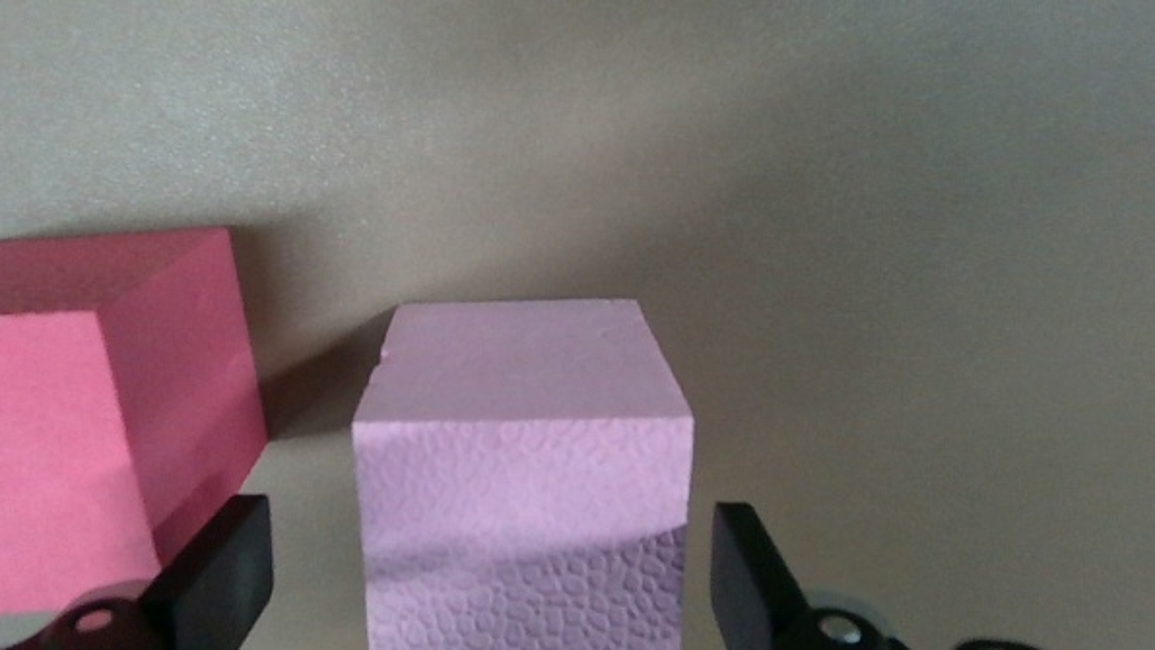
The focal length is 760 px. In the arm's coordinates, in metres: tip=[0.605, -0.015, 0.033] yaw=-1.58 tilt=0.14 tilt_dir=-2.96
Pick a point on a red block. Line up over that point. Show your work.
Red block: at (70, 423)
Spot straight below the gripper: (492, 540)
Offset right in the image ≈ -0.072 m
Offset up in the image ≈ 0.040 m
Image right, in the arm's axes = (cos(yaw), sin(yaw)) = (cos(-1.58), sin(-1.58)) = (-0.009, -1.000)
Image up, in the arm's axes = (-sin(yaw), cos(yaw)) = (1.000, -0.009)
Move = offset right × image right + offset up × image up = -0.072 × (-0.009, -1.000) + 0.040 × (1.000, -0.009) = (0.041, 0.072) m
Target = tip + move = (0.605, -0.015) + (0.041, 0.072) = (0.646, 0.057) m
Length of the move = √(0.041² + 0.072²) = 0.083 m
Lined up before moving (within 0.02 m)? 0.083 ≥ 0.02, so no
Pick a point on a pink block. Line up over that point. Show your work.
Pink block: at (525, 489)
Spot straight below the gripper: (492, 540)
Offset right in the image ≈ 0.007 m
Offset up in the image ≈ 0.026 m
Image right, in the arm's axes = (cos(yaw), sin(yaw)) = (cos(-1.58), sin(-1.58)) = (-0.009, -1.000)
Image up, in the arm's axes = (-sin(yaw), cos(yaw)) = (1.000, -0.009)
Move = offset right × image right + offset up × image up = 0.007 × (-0.009, -1.000) + 0.026 × (1.000, -0.009) = (0.026, -0.007) m
Target = tip + move = (0.605, -0.015) + (0.026, -0.007) = (0.631, -0.022) m
Length of the move = √(0.026² + (-0.007)²) = 0.027 m
Lined up before moving (within 0.02 m)? 0.027 ≥ 0.02, so no
